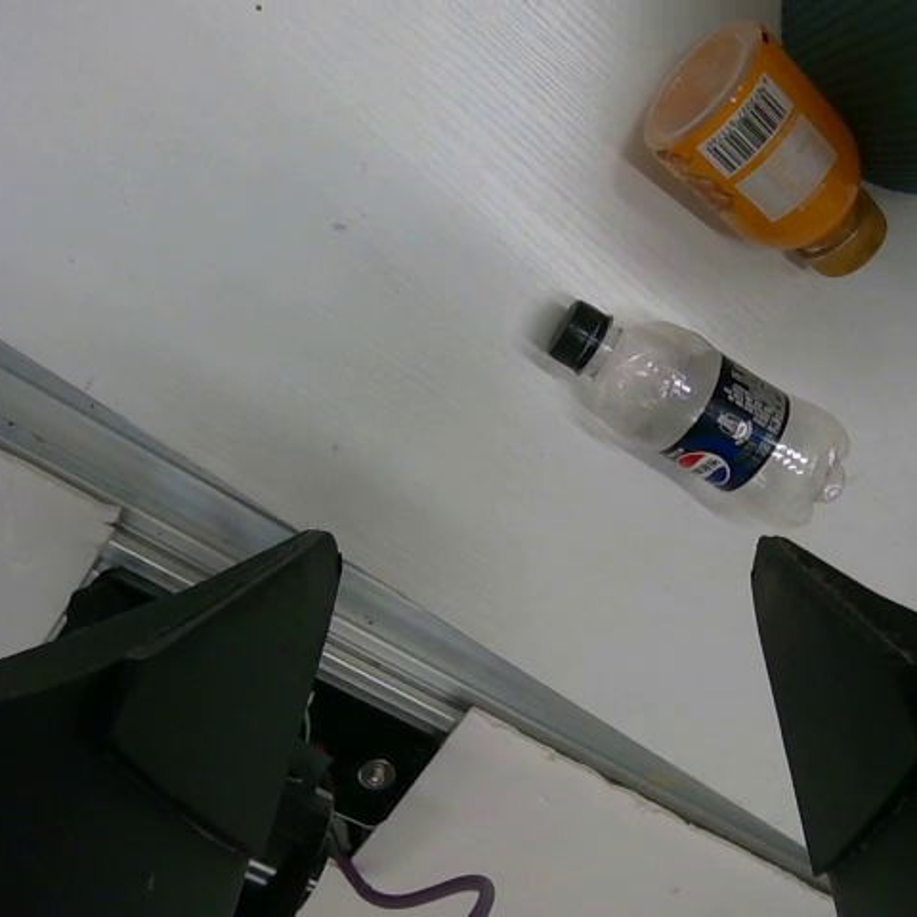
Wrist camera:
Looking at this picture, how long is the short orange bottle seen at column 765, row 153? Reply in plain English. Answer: Probably 123 mm.
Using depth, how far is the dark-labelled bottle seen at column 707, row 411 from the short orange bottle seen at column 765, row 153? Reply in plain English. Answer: Around 110 mm.
